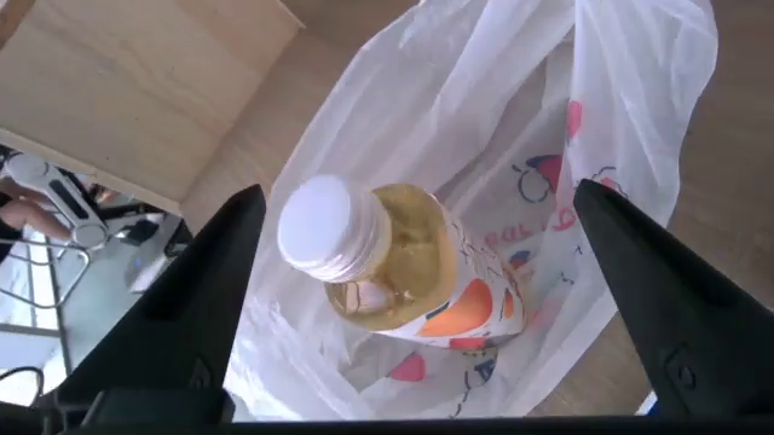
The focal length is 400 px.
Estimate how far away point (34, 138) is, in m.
0.478
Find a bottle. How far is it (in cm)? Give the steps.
Location: (420, 284)
Endpoints: (352, 322), (449, 214)
Size in the image = sqrt((449 - 352)^2 + (322 - 214)^2) = 145 px
Real size ≈ 6.7 cm
Depth = focal length * real size / size in the image = 400 * 6.7 / 145 = 18.5 cm
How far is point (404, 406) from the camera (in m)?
0.282
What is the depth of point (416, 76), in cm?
33.0
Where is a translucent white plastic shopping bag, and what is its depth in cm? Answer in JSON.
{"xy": [509, 98], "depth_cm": 34.3}
